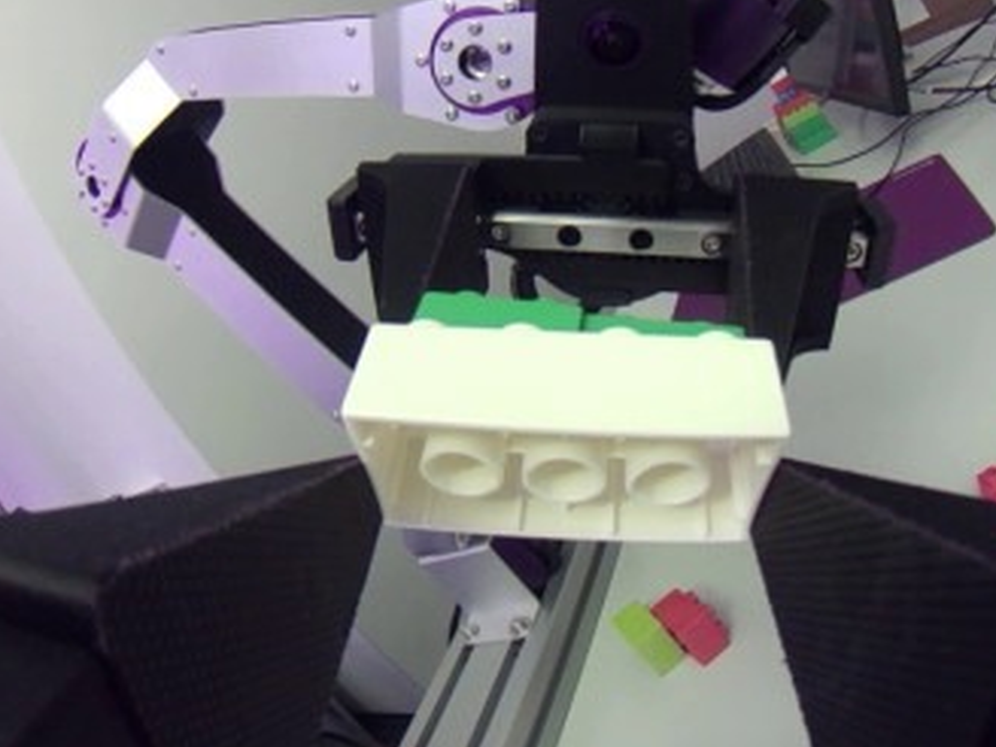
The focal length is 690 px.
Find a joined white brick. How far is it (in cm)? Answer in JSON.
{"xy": [566, 423], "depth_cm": 9.4}
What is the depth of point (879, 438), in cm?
39.6
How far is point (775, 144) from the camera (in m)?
1.084
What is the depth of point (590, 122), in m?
0.188
